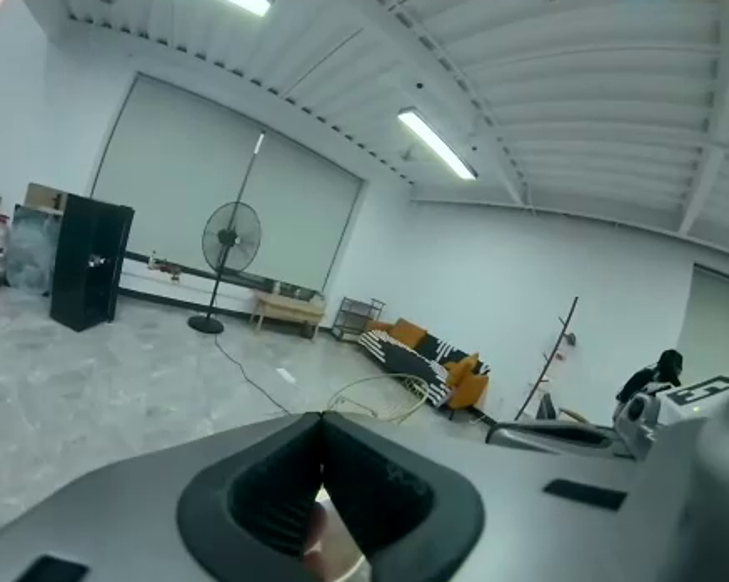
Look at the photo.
Q1. Next, the distance between point (306, 264) and point (261, 255). Give it in m. Digits only.
A1. 0.7

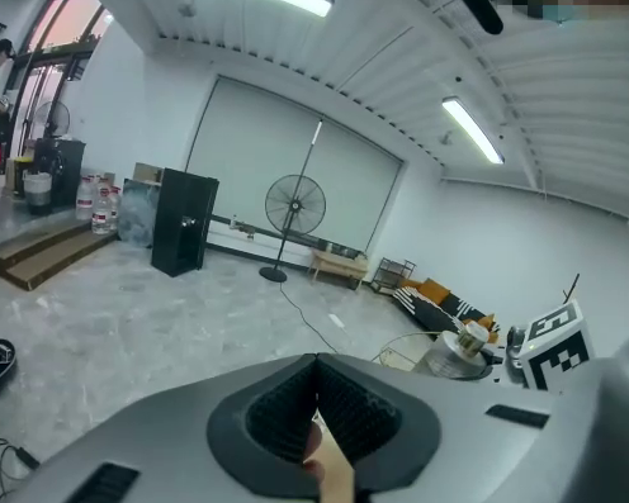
Q2. Next, the distance between point (454, 278) and point (266, 123). Give it in m. Digits only.
A2. 4.1

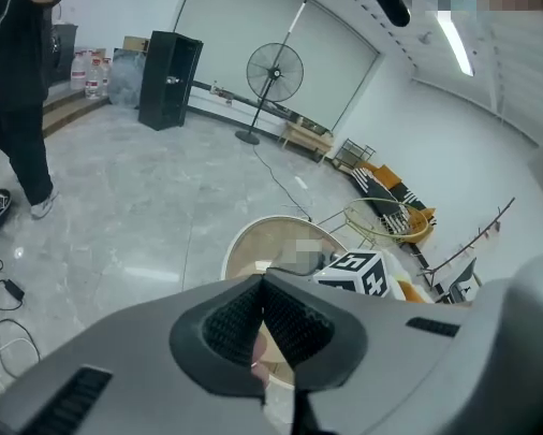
Q3. Next, the distance between point (301, 100) and point (318, 57). Give it in m. Digits only.
A3. 0.9

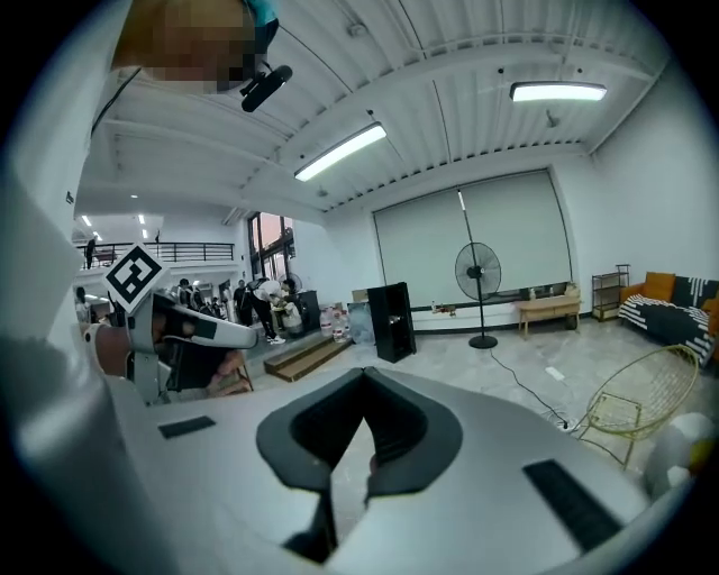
Q4. Next, the distance between point (321, 258) and point (366, 143). Give it in m. Digits only.
A4. 3.0

